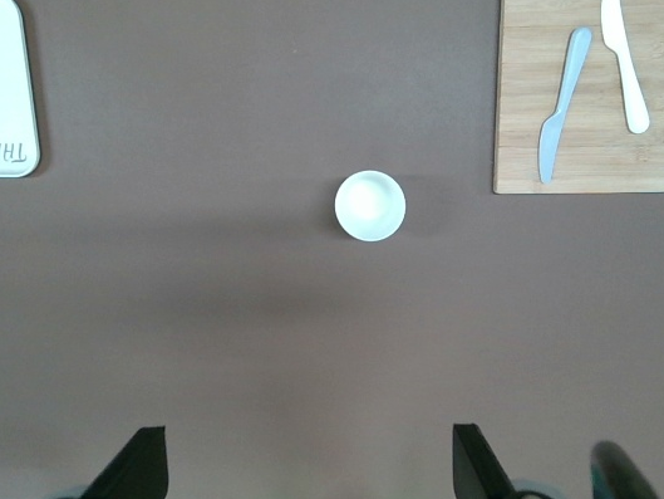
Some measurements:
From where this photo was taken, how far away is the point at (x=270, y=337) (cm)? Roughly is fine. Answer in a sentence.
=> The camera sees the point at (x=270, y=337) at a depth of 66 cm.
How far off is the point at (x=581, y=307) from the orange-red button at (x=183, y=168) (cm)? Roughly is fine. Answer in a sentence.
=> I'd need a view that shows the orange-red button, and this one doesn't.
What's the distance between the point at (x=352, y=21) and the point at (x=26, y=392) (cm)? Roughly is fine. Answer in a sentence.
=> The vector from the point at (x=352, y=21) to the point at (x=26, y=392) has a length of 68 cm.
